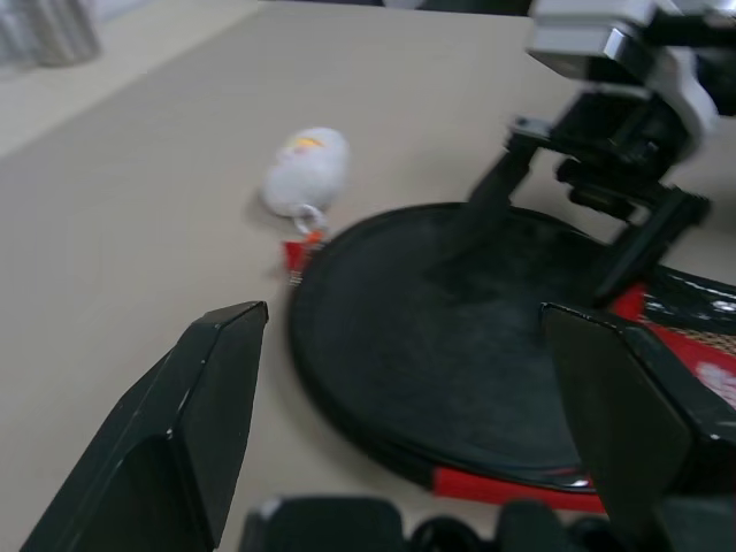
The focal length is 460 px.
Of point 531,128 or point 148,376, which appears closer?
point 148,376

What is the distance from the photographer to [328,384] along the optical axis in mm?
208

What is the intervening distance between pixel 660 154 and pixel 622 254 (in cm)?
5.2

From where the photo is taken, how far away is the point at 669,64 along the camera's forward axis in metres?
0.181

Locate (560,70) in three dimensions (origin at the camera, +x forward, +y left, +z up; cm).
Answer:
(20.0, -8.7, 9.4)

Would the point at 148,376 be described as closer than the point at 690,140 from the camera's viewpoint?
Yes

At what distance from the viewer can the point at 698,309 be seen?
0.222 metres

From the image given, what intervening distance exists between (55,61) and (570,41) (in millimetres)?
623

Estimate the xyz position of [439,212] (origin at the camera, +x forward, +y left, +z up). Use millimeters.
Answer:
(293, -47, 44)

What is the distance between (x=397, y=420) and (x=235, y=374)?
0.126 metres

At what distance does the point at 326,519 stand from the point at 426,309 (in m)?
0.189

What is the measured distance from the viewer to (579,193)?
0.767 feet

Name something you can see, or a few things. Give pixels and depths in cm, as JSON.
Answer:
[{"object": "charm", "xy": [306, 173], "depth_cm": 29.7}, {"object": "case", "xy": [461, 345], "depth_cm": 22.2}]

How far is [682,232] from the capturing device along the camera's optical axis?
0.189m

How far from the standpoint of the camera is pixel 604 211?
231 millimetres

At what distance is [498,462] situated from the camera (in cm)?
17.7

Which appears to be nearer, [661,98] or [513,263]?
[661,98]

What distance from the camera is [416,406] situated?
0.198 metres
